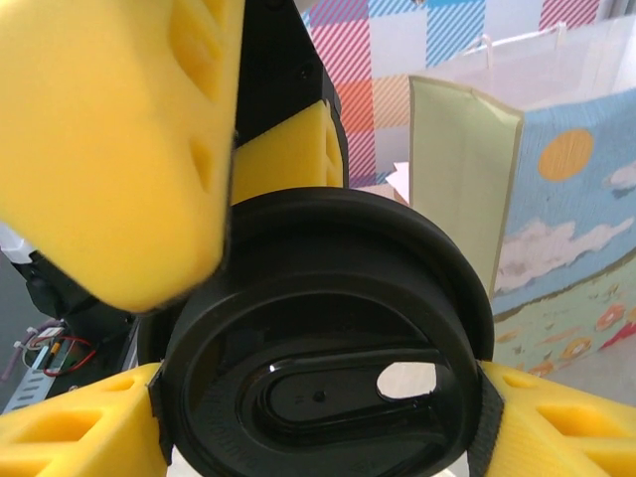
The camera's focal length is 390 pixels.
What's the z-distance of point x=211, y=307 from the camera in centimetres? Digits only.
7.4
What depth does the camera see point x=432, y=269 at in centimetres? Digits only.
9.0
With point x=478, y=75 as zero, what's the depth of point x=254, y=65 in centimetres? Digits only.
-18.4
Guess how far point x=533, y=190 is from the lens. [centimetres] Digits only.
21.8
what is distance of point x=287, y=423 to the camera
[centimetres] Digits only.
9.1
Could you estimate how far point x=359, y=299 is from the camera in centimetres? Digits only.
7.8
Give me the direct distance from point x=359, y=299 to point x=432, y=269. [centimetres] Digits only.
2.2
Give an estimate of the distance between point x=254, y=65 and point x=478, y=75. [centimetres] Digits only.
24.4
